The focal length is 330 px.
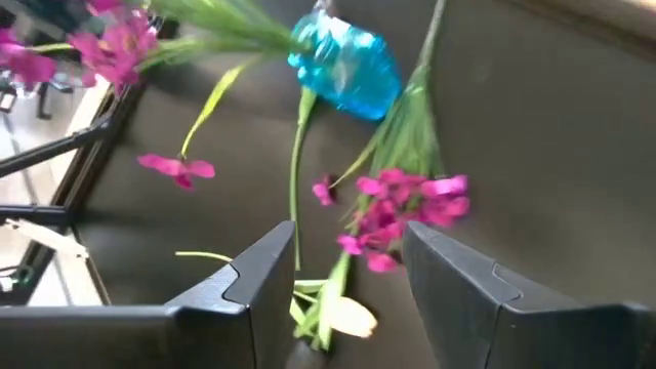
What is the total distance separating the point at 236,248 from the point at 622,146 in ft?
1.420

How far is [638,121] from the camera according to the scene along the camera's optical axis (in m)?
0.263

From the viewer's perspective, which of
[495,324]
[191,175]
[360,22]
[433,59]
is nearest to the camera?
[495,324]

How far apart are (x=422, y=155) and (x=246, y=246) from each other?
264mm

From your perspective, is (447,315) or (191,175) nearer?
(447,315)

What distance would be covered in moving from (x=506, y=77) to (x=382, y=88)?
0.118m

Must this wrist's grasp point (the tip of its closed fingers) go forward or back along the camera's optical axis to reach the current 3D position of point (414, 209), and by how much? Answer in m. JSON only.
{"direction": "forward", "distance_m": 0.228}

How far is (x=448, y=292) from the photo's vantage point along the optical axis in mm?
77

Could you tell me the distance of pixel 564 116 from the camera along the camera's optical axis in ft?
0.946

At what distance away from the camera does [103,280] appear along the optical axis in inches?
25.00

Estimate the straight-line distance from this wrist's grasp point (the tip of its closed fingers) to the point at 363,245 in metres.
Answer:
0.264

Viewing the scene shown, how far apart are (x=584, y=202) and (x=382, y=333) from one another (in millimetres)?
222

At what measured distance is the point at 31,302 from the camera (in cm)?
78.0

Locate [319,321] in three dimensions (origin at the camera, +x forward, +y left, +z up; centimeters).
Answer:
(36.5, 0.6, -15.3)

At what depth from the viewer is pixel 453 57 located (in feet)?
1.129

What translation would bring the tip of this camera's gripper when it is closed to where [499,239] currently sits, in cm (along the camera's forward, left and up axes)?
(19.2, -14.8, -3.4)

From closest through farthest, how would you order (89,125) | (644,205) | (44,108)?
(644,205) → (89,125) → (44,108)

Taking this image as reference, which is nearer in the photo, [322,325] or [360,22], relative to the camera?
[322,325]

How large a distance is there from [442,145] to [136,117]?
57.9 centimetres

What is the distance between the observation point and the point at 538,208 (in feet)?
0.950

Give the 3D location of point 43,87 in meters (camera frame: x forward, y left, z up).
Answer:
(2.980, 2.543, 0.850)

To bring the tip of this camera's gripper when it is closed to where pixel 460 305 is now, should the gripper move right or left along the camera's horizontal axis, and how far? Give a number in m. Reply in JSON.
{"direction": "right", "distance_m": 0.019}

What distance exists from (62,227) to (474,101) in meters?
0.823

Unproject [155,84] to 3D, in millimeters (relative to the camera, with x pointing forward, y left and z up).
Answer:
(625, 320, 183)

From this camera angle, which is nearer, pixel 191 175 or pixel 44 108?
pixel 191 175

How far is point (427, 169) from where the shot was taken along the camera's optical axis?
343 millimetres

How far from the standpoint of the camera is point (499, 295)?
2.42 inches
